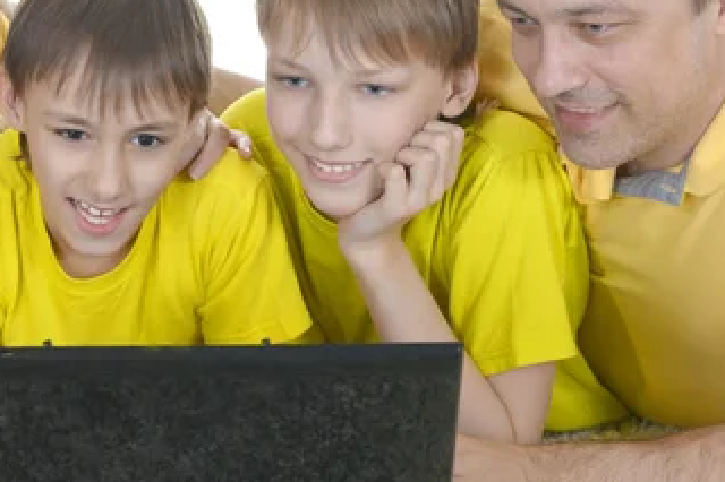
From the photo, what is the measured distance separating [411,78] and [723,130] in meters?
0.36

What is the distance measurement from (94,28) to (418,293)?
463 millimetres

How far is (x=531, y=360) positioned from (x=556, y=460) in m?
0.12

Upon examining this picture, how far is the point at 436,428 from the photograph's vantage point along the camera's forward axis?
181 centimetres

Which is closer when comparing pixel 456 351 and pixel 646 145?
pixel 456 351

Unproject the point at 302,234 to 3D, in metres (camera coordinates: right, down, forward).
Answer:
(-0.07, -0.01, 2.35)

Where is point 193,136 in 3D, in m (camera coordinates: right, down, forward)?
(-0.19, -0.12, 2.19)

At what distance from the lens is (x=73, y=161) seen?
6.89 feet

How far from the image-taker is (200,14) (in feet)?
7.07

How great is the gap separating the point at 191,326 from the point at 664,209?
57 centimetres

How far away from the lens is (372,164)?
2156mm

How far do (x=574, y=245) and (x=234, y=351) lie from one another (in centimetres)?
70

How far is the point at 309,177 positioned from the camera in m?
2.18

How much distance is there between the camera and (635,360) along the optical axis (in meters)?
2.45

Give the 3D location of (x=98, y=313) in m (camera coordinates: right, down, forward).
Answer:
(-0.30, 0.08, 2.24)

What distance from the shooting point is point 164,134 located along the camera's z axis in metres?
2.12

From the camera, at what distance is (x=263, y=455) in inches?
71.5

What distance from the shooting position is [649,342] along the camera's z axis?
2405 millimetres

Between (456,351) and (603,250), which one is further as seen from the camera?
(603,250)

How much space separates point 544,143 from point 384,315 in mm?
310
